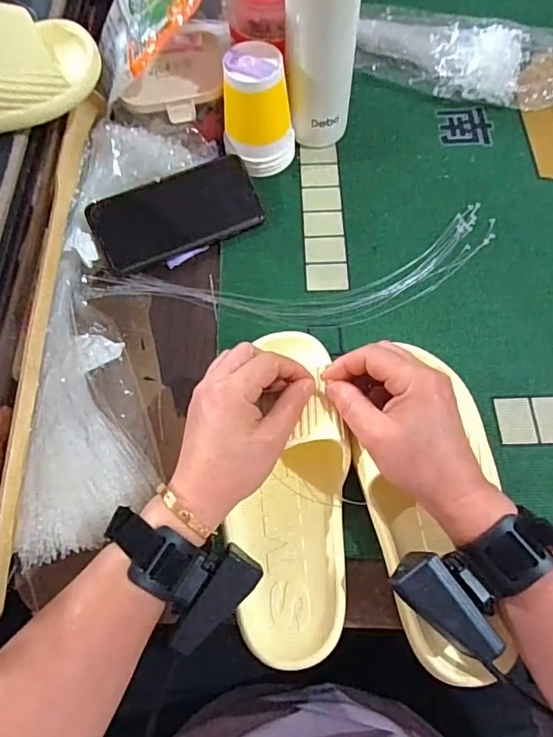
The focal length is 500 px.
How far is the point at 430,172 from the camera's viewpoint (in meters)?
0.522

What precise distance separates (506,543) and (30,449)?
1.127ft

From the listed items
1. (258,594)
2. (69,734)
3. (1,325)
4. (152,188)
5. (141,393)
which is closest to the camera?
(69,734)

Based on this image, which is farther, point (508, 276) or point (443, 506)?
point (508, 276)

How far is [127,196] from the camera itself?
0.489m

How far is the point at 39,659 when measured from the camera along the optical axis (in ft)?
0.874

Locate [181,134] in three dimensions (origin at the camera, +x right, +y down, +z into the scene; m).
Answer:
(-0.095, -0.233, 0.501)

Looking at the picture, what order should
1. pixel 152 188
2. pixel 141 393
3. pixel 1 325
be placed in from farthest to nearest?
pixel 152 188
pixel 141 393
pixel 1 325

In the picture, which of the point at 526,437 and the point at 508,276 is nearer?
the point at 526,437

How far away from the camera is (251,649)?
337 mm

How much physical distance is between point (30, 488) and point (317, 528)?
217 millimetres

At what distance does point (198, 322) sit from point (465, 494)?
0.893ft

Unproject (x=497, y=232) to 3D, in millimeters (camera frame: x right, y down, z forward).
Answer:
(214, -132, 488)

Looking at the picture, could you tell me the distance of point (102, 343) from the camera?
17.86 inches

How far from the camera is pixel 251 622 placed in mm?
346

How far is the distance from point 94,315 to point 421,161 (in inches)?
14.44

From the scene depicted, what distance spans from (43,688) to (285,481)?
19.7 centimetres

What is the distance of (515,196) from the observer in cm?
50.4

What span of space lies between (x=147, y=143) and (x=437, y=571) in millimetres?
443

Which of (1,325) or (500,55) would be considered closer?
(1,325)

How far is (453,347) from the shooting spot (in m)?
0.445

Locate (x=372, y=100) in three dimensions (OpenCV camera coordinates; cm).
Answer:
(10.8, -30.1, 56.4)

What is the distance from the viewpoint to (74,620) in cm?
27.7
